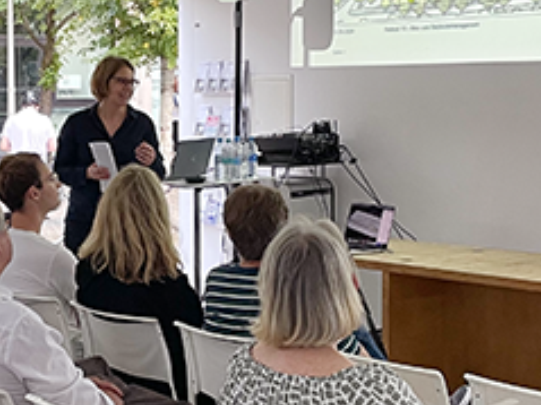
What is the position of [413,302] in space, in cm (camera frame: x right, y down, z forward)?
(61, 43, 522)

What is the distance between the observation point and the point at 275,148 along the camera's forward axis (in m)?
6.82

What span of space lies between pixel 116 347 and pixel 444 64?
11.0ft

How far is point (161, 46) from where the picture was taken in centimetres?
973

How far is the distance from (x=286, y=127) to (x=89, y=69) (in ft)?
6.17

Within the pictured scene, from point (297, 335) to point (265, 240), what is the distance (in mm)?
1183

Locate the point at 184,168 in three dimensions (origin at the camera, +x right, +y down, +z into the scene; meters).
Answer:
(-0.46, -0.18, 6.35)

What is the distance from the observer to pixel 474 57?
648 centimetres

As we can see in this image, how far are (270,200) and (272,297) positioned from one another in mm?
1164

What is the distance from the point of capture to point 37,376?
119 inches

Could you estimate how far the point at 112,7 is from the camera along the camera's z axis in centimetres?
913

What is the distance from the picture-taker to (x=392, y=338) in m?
5.20

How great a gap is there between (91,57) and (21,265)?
4.83 meters

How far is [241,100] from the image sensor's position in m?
7.70

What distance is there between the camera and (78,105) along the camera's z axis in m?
8.38

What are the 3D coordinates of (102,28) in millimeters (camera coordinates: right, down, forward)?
(-1292, -1343, 9086)

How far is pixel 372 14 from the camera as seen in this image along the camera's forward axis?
696 cm
